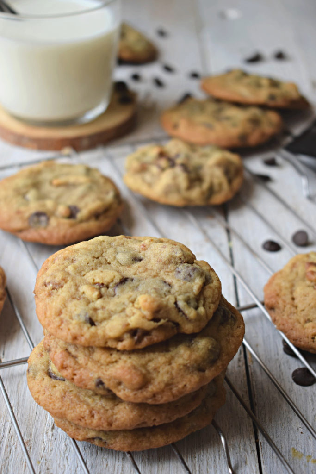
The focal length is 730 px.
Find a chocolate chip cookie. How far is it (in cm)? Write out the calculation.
Position in the image: (153, 361)
Endpoints: (64, 375), (238, 346)
Apparent size = sqrt((238 - 64)**2 + (375 - 346)**2) = 176 px
Real size ~ 7.1 cm
Distance = focal length * real size / apparent size = 730 * 7.1 / 176 = 29.4 cm
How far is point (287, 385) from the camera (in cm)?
34.5
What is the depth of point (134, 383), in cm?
28.3
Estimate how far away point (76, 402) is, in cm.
29.6
